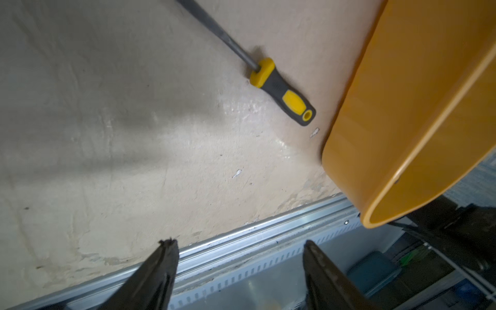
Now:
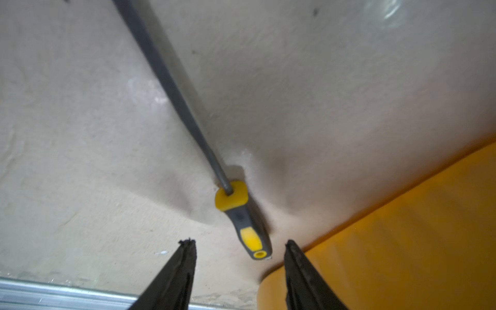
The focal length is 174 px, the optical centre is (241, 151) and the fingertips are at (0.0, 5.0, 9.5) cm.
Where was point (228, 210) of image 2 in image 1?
[264, 84]
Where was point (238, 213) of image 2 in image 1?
[273, 82]
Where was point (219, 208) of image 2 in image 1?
[256, 85]
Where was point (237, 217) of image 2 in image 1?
[274, 87]
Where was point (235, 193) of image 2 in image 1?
[262, 67]
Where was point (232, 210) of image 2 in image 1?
[267, 82]
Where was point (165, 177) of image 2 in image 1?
[208, 94]
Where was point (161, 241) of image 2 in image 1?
[232, 161]
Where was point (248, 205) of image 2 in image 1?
[277, 70]
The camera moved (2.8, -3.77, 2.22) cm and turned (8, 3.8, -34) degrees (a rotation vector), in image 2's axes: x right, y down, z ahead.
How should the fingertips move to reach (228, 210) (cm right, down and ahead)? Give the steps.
Match in image 1: (264, 84)
Lens distortion: small, but non-square pixels can throw off triangulation
Estimated depth ~ 8.3 cm
Right of the camera = (x - centre x) * depth / focal length = (228 - 241) * 8.3 / 174 = -0.6 cm
Down from the camera = (y - centre y) * depth / focal length = (210 - 151) * 8.3 / 174 = 2.8 cm
Offset = (right, down, depth) - fingertips = (-0.6, 2.8, 8.3) - (0.0, 5.0, 9.5) = (-0.6, -2.2, -1.2) cm
Would closing now pinch that exact spot? no
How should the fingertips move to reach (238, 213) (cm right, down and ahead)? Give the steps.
Match in image 1: (273, 82)
Lens distortion: small, but non-square pixels can throw off triangulation
Estimated depth ~ 8.5 cm
Right of the camera = (x - centre x) * depth / focal length = (238 - 241) * 8.5 / 174 = -0.1 cm
Down from the camera = (y - centre y) * depth / focal length = (213 - 151) * 8.5 / 174 = 3.0 cm
Offset = (right, down, depth) - fingertips = (-0.1, 3.0, 8.5) - (0.0, 5.0, 9.5) = (-0.1, -2.0, -1.0) cm
Would closing now pinch that exact spot? no
